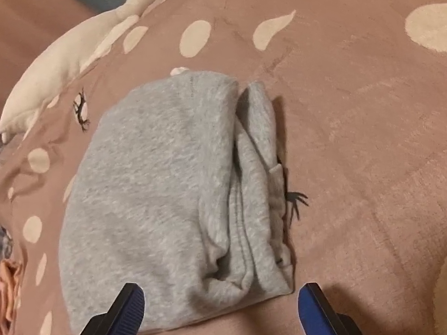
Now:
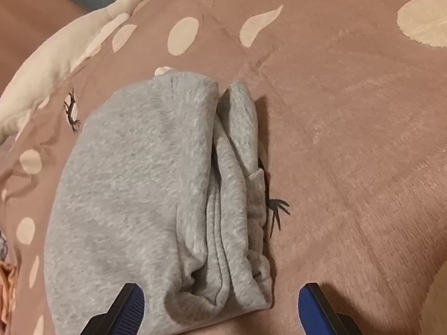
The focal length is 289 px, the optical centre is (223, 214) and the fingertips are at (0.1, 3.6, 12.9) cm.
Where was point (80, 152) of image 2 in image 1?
[97, 147]
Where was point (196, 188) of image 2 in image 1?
[219, 181]
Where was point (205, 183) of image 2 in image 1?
[228, 176]
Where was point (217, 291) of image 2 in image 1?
[241, 277]
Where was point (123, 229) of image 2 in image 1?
[143, 221]
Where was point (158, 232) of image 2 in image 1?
[181, 223]
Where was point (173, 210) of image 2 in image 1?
[195, 202]
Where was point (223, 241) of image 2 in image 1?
[246, 230]
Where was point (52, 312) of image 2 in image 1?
[68, 304]
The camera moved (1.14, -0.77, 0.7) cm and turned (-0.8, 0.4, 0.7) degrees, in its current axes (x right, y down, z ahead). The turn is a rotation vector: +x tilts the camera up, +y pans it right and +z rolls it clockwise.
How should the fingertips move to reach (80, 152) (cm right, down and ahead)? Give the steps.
Same point in image 1: (97, 147)
Lens distortion: too large to triangulate
Depth ~ 24.2 cm
Right of the camera ~ -13.4 cm
Down from the camera ~ -5.8 cm
Offset = (right, down, depth) - fingertips = (-13.4, -5.8, 24.2) - (0.1, 3.6, 12.9) = (-13.5, -9.4, 11.3) cm
Between the fingers? no
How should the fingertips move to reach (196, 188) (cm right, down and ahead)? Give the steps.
Same point in image 1: (219, 181)
Lens distortion: small
Without the rotation = (219, 181) rotated by (0.8, -0.4, -0.7) degrees = (217, 177)
Disparity in x = 217 - 196 = 21 px
Pixels from centre = 217 - 223 = -6 px
Depth = (focal length * move right - pixels from centre * move ahead) / disparity = (289 * 1.14 - (-6) * 0.7) / 21 = (329.46 - (-4.2)) / 21 = 333.66 / 21 = 15.9 cm
Right of the camera = (x - centre x) * depth / focal length = (196 - 223) * 15.9 / 289 = -1.5 cm
Down from the camera = (y - centre y) * depth / focal length = (188 - 214) * 15.9 / 289 = -1.4 cm
Offset = (right, down, depth) - fingertips = (-1.5, -1.4, 15.9) - (0.1, 3.6, 12.9) = (-1.6, -5.0, 3.0) cm
Between the fingers? no
